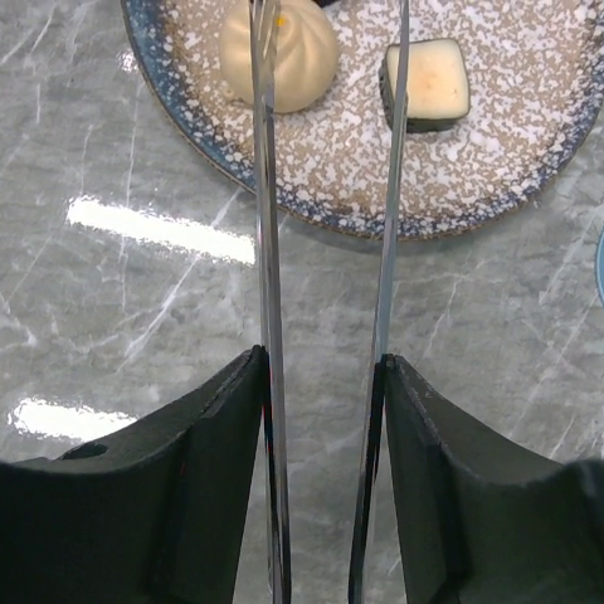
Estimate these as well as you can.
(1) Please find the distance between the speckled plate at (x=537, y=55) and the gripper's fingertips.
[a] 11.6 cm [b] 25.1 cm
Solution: [b]
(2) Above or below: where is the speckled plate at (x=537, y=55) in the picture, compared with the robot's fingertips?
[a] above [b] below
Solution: [a]
